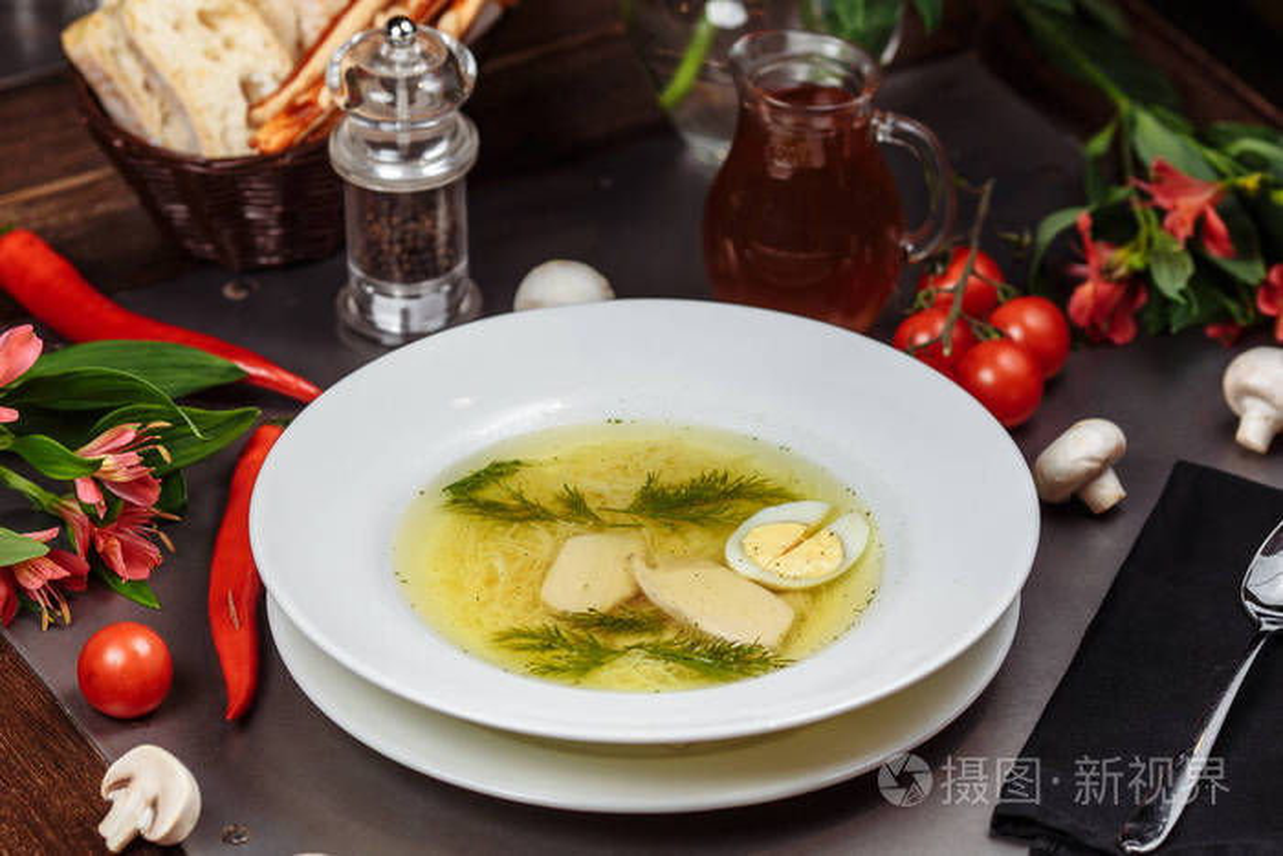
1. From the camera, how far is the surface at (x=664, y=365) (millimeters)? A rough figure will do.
909 mm
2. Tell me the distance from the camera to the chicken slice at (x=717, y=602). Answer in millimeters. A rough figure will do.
802 mm
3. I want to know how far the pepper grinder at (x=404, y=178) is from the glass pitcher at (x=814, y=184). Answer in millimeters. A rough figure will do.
164 mm
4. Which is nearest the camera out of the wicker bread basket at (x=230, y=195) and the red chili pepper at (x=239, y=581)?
The red chili pepper
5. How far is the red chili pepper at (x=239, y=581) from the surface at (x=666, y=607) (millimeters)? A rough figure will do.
154 mm
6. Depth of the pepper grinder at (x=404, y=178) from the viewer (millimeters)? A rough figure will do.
932 mm
